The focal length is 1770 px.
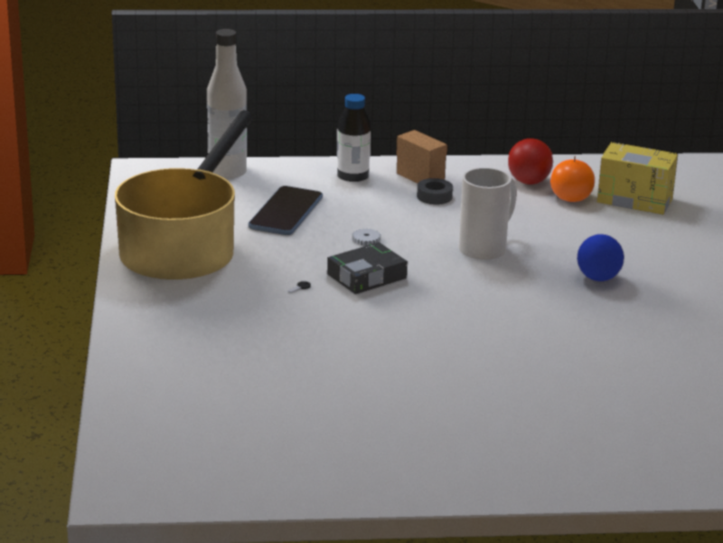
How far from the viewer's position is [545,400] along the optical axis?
221.9 cm

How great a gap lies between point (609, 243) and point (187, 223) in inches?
23.15

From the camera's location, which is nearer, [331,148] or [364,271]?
[364,271]

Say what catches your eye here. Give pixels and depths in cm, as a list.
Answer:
- gear [366,236]: 259.0 cm
- mug [485,212]: 251.6 cm

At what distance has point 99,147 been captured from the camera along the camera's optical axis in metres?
4.64

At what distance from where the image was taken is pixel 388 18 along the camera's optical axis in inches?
121.30

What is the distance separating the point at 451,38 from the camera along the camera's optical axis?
10.194 feet

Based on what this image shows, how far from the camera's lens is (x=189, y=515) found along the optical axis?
1988 millimetres

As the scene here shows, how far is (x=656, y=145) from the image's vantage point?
3.23 m

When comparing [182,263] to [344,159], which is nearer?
[182,263]

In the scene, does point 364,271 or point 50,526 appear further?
point 50,526

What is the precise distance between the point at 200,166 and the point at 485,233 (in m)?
0.43

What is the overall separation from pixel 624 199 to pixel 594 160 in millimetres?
175

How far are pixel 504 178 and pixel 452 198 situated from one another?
0.19 meters

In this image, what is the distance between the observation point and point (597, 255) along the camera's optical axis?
8.073ft

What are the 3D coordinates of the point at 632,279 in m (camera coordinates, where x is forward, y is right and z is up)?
(2.509, 0.385, -0.011)

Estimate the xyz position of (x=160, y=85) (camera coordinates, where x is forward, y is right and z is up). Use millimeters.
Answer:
(3108, -354, 327)

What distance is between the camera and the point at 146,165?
9.217 feet
